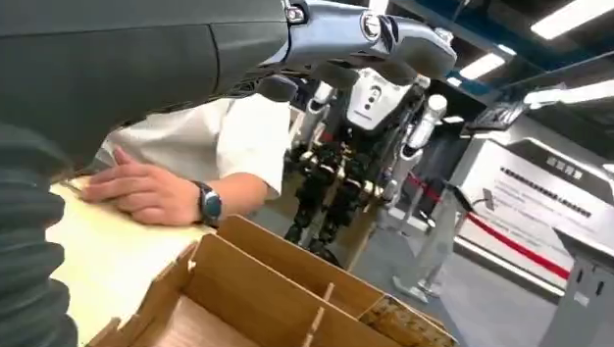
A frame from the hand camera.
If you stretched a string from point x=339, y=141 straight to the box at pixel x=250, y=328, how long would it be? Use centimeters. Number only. 190.3
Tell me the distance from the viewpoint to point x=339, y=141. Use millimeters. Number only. 2171
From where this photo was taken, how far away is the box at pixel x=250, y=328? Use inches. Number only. 11.8
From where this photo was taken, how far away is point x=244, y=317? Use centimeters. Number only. 29.9
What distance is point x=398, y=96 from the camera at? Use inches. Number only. 76.1
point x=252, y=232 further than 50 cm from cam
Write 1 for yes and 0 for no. 0
